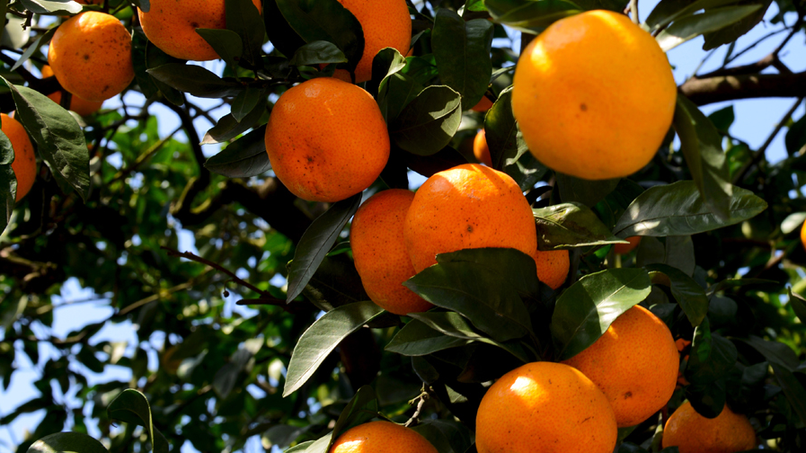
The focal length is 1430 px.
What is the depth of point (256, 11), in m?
0.787
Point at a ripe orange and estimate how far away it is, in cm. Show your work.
Location: (593, 95)
Edges: (588, 11), (598, 180)
Size in pixels = √((598 - 588)² + (180 - 11)²) = 169 px
True size ≈ 6.7 cm
Depth = focal length · true size / size in pixels = 1430 · 6.7 / 169 = 56.7 cm
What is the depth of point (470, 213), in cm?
72.3
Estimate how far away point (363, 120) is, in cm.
77.3
